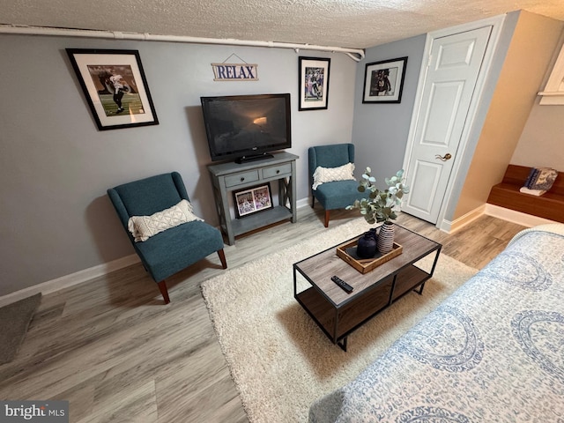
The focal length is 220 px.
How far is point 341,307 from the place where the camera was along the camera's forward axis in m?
1.20

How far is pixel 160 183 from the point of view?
6.95ft

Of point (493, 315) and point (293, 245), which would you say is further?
point (293, 245)

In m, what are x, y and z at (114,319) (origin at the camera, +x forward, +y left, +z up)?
(1.75, 1.33, -0.86)

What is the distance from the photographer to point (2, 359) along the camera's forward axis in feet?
4.92

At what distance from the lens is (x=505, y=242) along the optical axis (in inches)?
91.7

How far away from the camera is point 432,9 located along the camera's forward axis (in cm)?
162

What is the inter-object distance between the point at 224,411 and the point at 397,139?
10.3ft

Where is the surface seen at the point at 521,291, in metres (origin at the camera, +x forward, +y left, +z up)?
(1.03, -1.12, -0.37)

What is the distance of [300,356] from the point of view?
141 centimetres

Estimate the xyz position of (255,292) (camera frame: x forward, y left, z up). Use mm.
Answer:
(1896, 231, -693)

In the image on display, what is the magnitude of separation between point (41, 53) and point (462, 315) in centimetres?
303

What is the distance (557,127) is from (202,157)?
3.82m

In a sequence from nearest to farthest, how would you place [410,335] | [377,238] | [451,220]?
[410,335] < [377,238] < [451,220]

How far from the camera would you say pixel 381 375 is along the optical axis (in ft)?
2.48

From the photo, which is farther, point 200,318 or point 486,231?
point 486,231

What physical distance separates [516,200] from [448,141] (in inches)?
46.4

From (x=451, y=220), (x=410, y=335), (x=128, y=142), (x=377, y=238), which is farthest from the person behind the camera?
(x=451, y=220)

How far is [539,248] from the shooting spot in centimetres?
126

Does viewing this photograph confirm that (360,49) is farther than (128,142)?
Yes

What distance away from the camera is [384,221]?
57.8 inches

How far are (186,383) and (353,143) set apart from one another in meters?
3.41

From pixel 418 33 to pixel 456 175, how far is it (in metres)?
1.52
